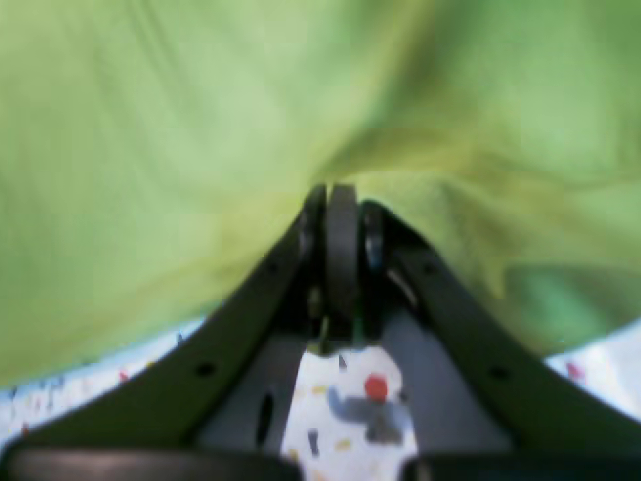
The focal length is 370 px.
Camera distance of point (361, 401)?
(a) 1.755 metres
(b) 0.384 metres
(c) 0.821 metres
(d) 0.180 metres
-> d
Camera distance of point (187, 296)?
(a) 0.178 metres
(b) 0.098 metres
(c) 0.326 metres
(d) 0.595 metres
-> a
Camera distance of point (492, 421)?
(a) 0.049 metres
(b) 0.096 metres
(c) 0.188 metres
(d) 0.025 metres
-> a
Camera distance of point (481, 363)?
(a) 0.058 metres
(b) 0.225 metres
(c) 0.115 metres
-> a
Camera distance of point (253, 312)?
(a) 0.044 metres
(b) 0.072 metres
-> b
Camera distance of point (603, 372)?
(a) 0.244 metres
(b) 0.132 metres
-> b
